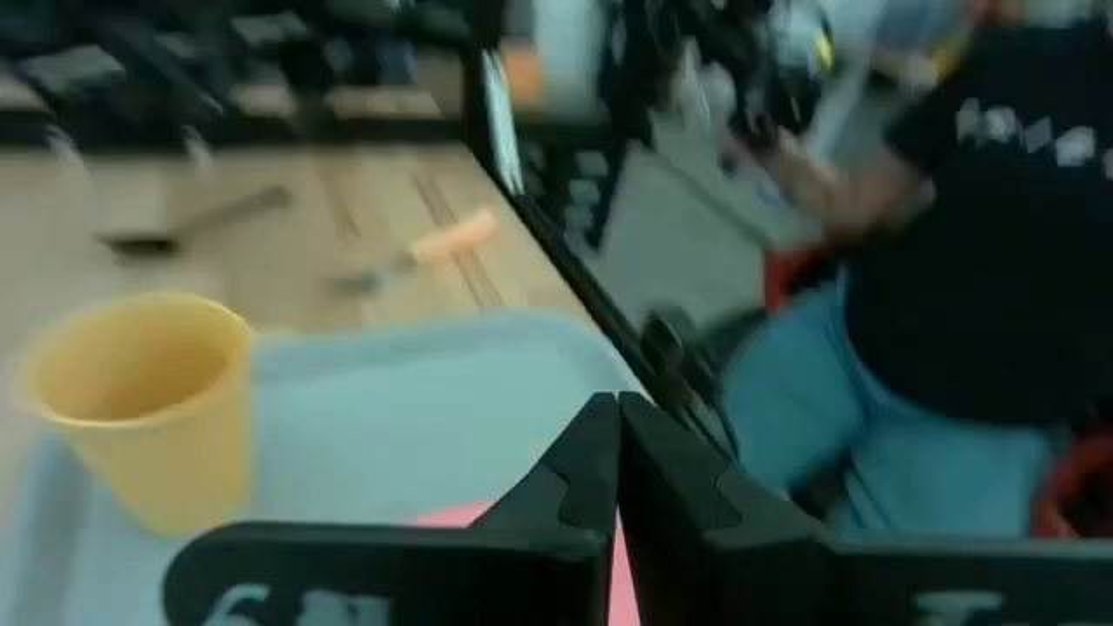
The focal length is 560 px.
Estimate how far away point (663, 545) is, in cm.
7.2
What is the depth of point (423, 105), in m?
0.757
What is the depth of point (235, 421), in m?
0.262
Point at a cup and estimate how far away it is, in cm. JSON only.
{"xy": [136, 371], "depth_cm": 26.9}
